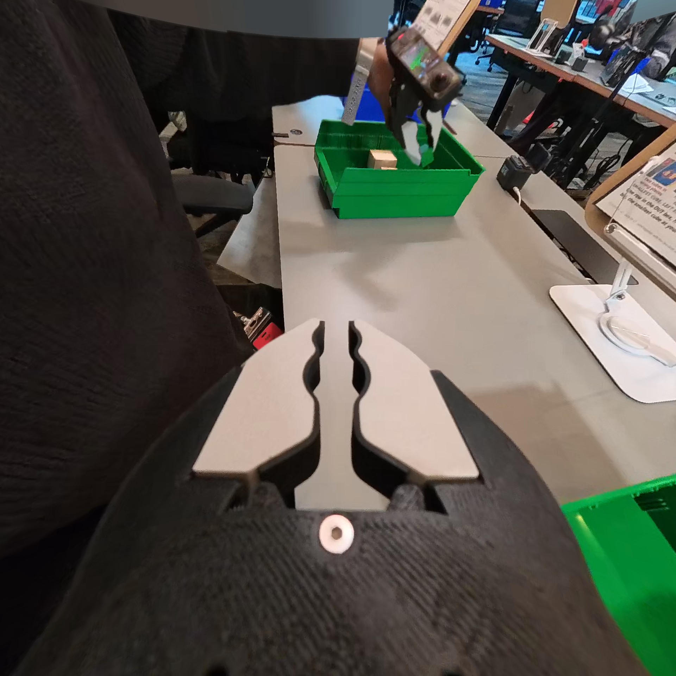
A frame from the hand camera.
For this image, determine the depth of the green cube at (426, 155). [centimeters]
It's about 54.3 centimeters away.

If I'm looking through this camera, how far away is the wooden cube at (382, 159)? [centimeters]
The camera is 62.5 centimeters from the wooden cube at (382, 159).

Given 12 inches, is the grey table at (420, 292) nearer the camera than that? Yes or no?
No.

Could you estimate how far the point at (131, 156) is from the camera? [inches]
Roughly 8.9 inches from the viewpoint.

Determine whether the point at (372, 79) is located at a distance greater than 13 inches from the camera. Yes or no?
Yes.

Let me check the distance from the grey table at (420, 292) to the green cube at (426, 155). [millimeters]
282 millimeters

